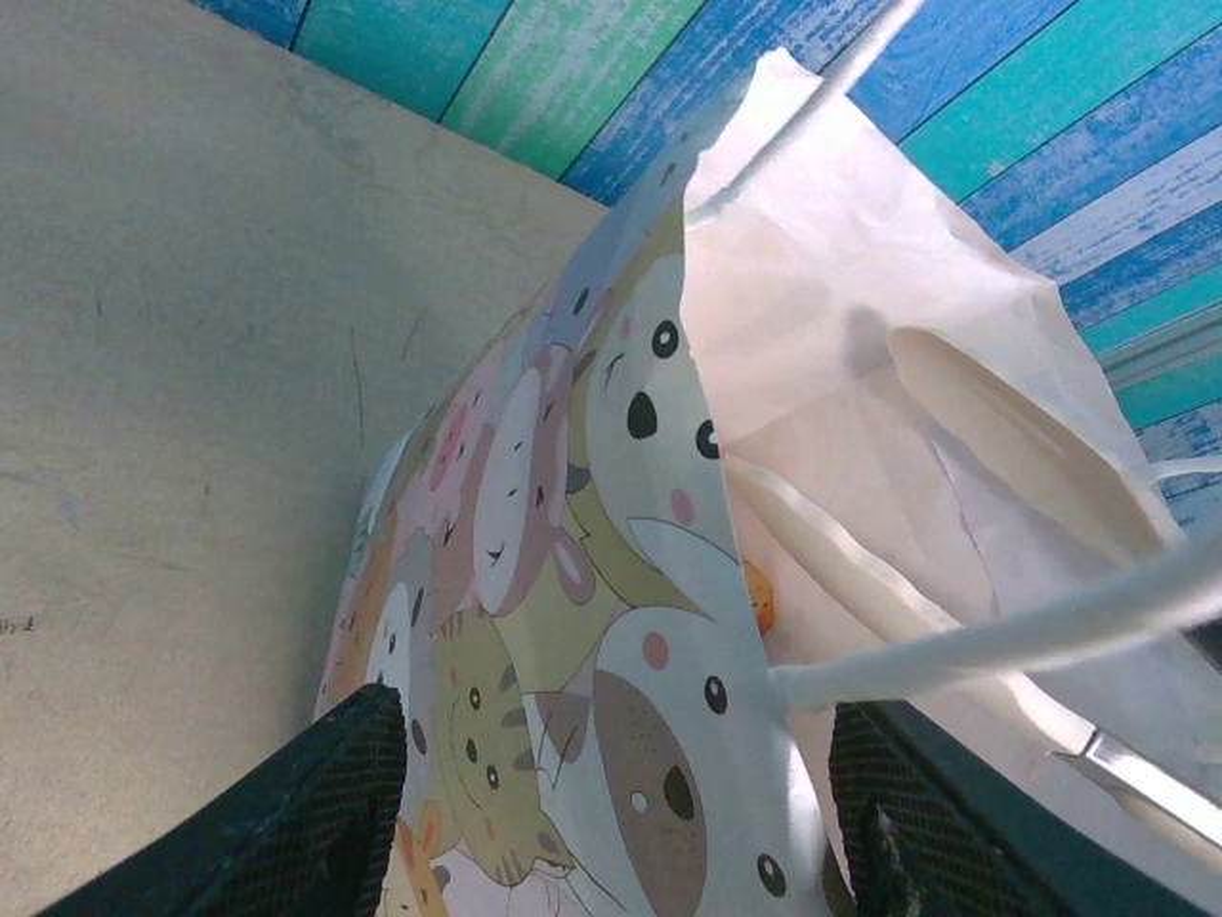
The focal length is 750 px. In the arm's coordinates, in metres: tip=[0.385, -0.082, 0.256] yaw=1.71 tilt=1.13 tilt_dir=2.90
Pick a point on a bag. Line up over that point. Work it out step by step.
Bag: at (554, 597)
Where the gripper would land: (209, 829)
Error right in the image ≈ 0.002 m
Error up in the image ≈ 0.023 m
Image right, in the arm's axes = (cos(yaw), sin(yaw)) = (cos(1.71), sin(1.71)) = (-0.139, 0.990)
Image up, in the arm's axes = (-sin(yaw), cos(yaw)) = (-0.990, -0.139)
Move = error right * image right + error up * image up = 0.002 * (-0.139, 0.990) + 0.023 * (-0.990, -0.139) = (-0.023, -0.001) m
Goal = tip + move = (0.385, -0.082) + (-0.023, -0.001) = (0.362, -0.083) m
Length of the move = sqrt((-0.023)^2 + (-0.001)^2) = 0.023 m
Lined up already (within 0.02 m)? 0.023 >= 0.02, so no
